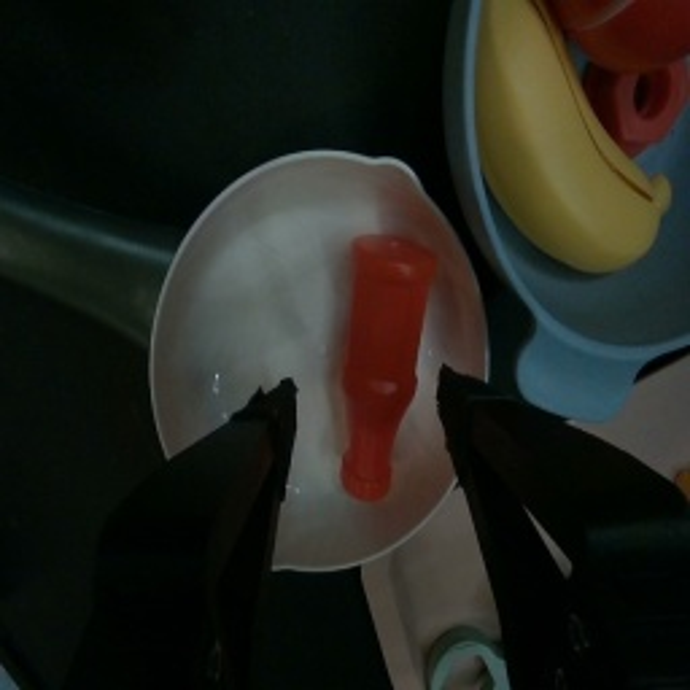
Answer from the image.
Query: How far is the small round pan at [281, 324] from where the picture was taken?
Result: 167 millimetres
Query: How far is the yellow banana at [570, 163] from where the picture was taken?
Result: 134 millimetres
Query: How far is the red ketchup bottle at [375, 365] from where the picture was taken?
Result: 150 millimetres
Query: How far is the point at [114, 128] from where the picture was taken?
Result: 157 millimetres
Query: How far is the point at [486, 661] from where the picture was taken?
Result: 216 millimetres
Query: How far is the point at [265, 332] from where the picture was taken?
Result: 167 millimetres
